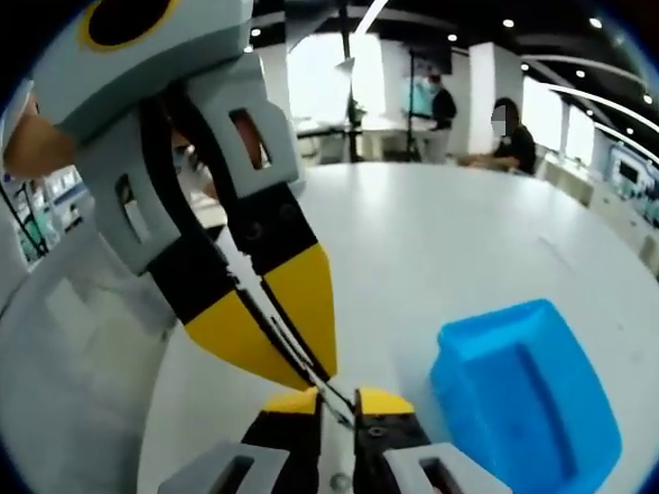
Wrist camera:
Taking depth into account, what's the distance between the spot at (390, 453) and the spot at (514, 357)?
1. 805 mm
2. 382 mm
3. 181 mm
3.

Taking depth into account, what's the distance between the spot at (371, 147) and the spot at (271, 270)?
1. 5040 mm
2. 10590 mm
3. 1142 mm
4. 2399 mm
4.

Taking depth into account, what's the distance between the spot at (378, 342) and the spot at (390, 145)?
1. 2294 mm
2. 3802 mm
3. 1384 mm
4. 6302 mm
1.

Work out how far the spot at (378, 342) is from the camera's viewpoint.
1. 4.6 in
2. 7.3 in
2.

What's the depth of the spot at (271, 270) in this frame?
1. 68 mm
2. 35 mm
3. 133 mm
1.

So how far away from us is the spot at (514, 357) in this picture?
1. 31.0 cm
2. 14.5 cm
2.

